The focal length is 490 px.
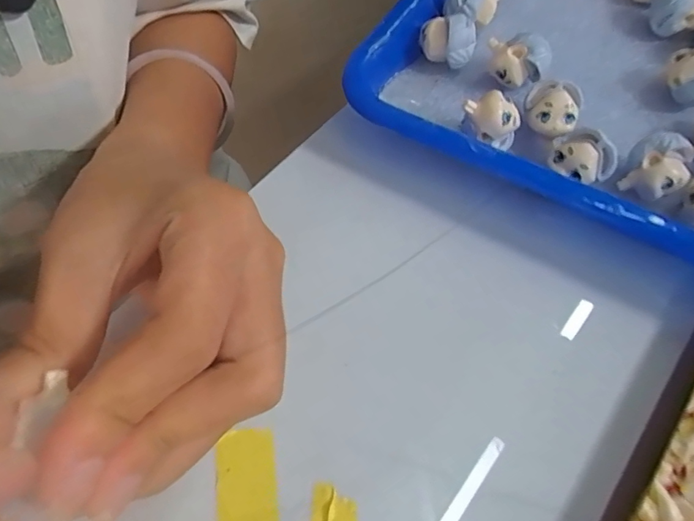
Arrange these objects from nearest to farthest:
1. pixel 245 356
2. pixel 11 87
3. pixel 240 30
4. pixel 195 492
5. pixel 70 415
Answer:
pixel 70 415 < pixel 245 356 < pixel 195 492 < pixel 11 87 < pixel 240 30

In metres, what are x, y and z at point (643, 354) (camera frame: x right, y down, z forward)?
(0.117, 0.037, 0.192)

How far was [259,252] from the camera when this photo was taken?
0.141m

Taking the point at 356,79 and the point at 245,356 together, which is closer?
the point at 245,356

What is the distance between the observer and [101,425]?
0.342 ft

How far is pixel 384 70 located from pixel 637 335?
159mm

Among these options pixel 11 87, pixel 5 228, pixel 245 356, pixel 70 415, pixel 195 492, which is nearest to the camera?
pixel 70 415

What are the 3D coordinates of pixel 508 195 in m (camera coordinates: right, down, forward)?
(0.067, -0.027, 0.201)

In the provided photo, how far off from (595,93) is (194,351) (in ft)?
0.806

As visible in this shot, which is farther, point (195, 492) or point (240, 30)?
point (240, 30)

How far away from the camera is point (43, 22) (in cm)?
18.9

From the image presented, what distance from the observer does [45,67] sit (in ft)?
0.641

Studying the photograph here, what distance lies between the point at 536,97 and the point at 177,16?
21.2cm

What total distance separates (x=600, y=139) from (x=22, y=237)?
0.252m

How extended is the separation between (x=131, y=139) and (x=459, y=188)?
0.434 ft

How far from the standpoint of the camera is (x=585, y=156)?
19.3cm

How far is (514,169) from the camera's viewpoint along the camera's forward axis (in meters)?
0.194

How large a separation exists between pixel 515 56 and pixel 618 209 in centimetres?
8.9

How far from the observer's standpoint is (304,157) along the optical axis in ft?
0.761

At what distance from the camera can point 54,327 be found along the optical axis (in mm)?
126

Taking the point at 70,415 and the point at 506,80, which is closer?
the point at 70,415

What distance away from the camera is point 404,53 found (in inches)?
9.61

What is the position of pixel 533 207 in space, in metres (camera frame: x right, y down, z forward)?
(0.076, -0.022, 0.199)
